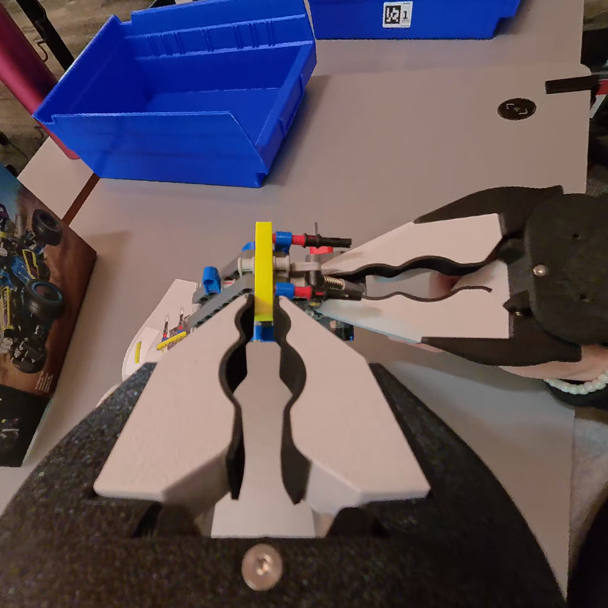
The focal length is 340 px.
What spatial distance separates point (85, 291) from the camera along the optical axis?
382 mm

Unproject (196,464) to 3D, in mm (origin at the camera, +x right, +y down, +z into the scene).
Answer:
(-22, 33, 63)

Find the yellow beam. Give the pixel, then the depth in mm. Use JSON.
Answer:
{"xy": [263, 268], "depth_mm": 156}

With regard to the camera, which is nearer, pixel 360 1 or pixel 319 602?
pixel 319 602

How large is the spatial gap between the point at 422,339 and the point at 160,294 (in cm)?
29.4

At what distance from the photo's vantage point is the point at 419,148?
1.363ft

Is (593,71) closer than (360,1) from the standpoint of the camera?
No

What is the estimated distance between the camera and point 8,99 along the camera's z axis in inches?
92.20

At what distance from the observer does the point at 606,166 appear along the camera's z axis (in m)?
1.190

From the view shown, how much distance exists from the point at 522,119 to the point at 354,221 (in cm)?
20.9

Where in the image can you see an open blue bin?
(189,108)

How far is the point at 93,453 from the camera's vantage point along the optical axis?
63 millimetres

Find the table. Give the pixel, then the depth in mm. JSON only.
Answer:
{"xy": [407, 151], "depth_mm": 416}

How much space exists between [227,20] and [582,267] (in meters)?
0.503

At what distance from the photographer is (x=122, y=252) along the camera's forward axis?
16.05 inches

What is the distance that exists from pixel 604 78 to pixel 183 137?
918 millimetres

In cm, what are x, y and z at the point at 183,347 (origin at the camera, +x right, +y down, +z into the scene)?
(-3.8, 1.4, 9.8)

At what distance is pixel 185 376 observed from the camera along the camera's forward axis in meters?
0.087

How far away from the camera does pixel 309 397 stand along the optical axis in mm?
84

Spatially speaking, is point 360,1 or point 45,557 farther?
point 360,1
